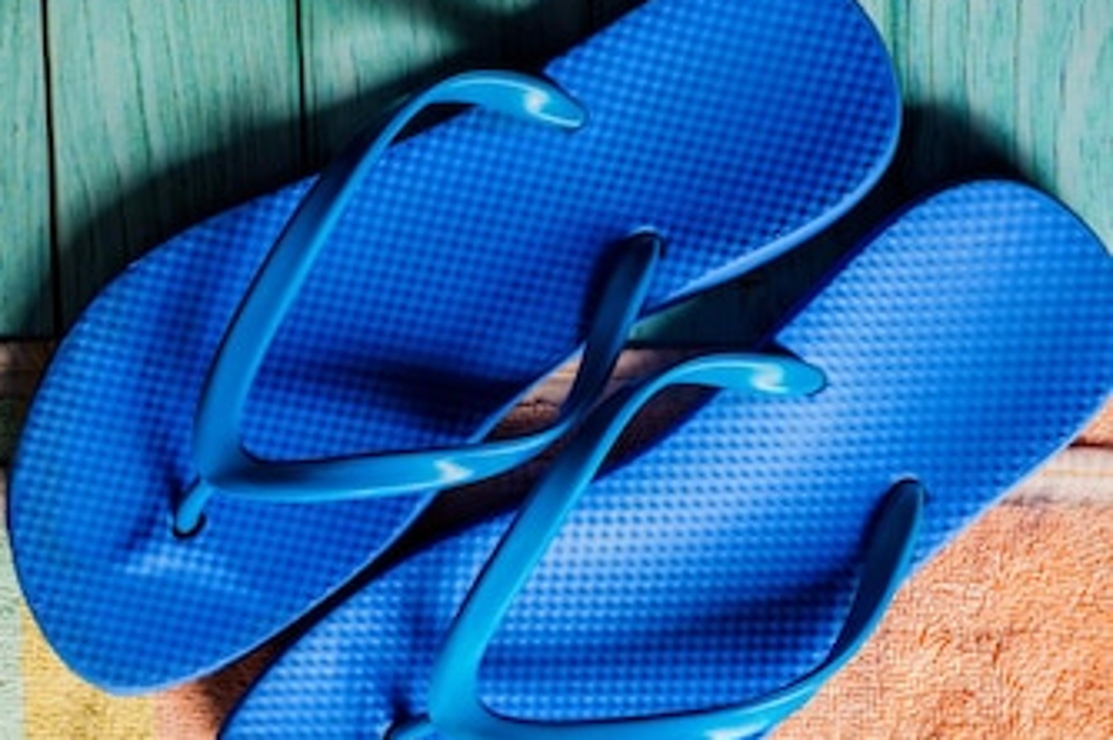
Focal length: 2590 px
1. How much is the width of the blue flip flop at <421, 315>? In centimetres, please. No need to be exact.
Around 9 cm, I'd say.
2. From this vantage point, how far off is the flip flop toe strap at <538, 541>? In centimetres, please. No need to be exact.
The flip flop toe strap at <538, 541> sits about 62 cm away.
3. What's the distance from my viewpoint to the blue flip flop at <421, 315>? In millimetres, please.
Its depth is about 665 mm.
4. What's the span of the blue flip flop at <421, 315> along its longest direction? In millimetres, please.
Estimated 259 mm.
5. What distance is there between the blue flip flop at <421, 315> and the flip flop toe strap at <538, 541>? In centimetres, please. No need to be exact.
My estimate is 8 cm.
